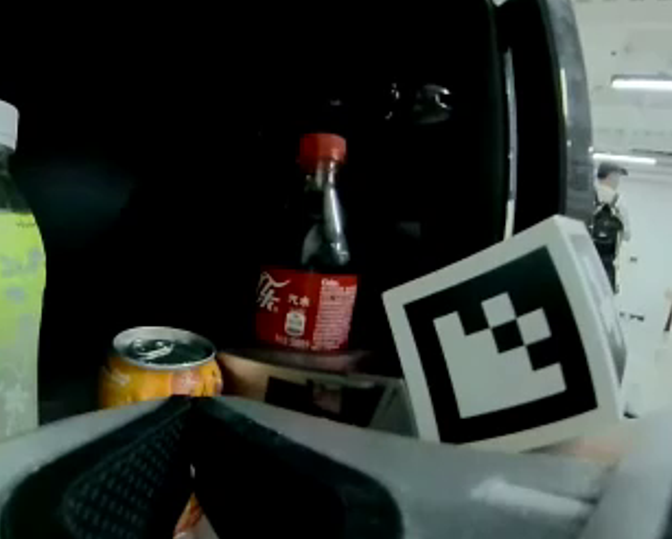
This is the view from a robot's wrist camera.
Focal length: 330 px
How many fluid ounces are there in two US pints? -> Two US pints contain 32 US fluid ounces.
What's the depth of the surface at x=97, y=502 in this frame (centimetres)? Number only. -> 5.2
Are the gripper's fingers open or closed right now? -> Closed, or nearly so
How far from the camera would you say the surface at x=427, y=117 is (centimetres)? Number only. -> 21.8
How far away does the surface at x=160, y=349 sit from the point where this was shot (centimetres)? Number only. -> 14.8
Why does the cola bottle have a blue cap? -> The cap on the cola bottle is actually red, not blue.
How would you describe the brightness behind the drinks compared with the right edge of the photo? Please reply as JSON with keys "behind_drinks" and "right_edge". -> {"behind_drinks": "very dark", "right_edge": "bright"}
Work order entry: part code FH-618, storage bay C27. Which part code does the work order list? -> The work order lists part code FH-618.
In terms of distance to the camera, which is greater: the orange drink can located at x=158, y=367 or the surface at x=12, y=318? -> orange drink can located at x=158, y=367
